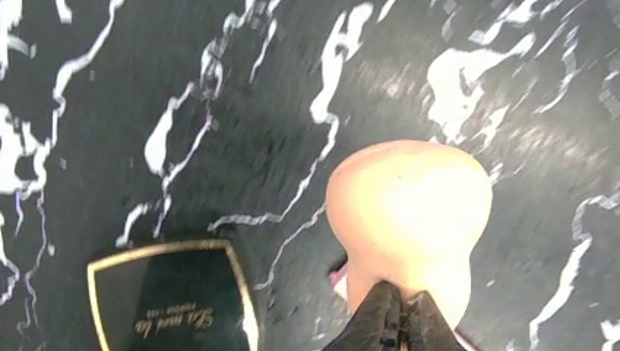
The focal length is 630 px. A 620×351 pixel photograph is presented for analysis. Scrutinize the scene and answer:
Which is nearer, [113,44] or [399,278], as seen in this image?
[399,278]

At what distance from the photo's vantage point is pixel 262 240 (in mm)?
290

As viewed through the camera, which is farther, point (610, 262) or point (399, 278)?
point (610, 262)

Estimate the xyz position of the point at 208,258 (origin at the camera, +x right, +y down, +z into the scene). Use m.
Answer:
(-0.041, 0.035, 0.272)

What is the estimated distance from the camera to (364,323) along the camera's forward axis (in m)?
0.113

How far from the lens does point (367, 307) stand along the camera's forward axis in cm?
12.4

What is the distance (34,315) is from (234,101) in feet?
0.421

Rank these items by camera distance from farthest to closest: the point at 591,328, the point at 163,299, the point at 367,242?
the point at 591,328 > the point at 163,299 > the point at 367,242

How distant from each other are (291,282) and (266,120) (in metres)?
0.074

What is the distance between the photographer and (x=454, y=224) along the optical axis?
0.454 feet

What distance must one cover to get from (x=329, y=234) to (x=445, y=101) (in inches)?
3.14

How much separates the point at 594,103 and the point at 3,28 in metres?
0.254

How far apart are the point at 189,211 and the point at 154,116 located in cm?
4.3

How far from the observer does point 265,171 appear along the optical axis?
11.25 inches

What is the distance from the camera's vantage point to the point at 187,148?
28.4cm

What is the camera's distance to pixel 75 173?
0.286 meters

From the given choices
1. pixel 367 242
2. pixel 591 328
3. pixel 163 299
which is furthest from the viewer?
pixel 591 328

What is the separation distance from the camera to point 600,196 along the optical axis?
28.8 centimetres

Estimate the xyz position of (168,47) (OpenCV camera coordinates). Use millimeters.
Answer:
(-57, -52, 279)

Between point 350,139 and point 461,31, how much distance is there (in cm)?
6.9

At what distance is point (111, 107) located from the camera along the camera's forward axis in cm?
28.2

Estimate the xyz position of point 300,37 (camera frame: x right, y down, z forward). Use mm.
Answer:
(-3, -58, 278)

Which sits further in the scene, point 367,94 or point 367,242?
point 367,94
